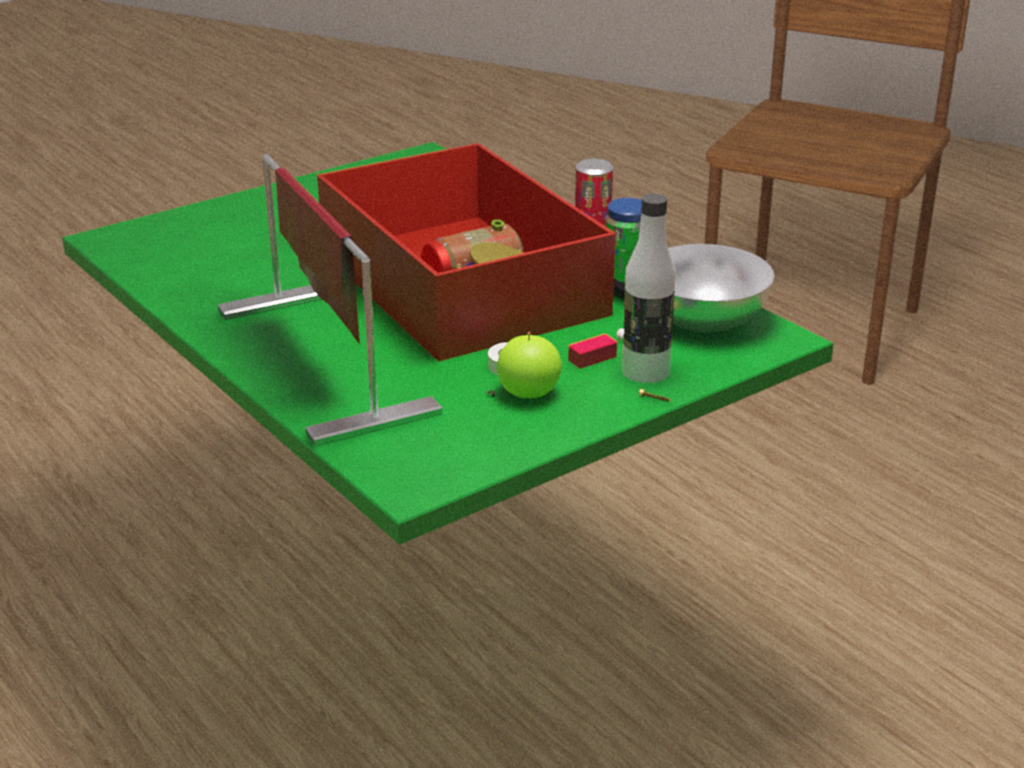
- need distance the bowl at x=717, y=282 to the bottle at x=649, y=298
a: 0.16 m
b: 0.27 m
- b
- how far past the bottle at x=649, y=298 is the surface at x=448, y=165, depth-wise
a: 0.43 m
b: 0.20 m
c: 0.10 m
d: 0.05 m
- a
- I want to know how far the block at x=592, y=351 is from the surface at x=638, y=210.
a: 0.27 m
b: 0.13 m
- a
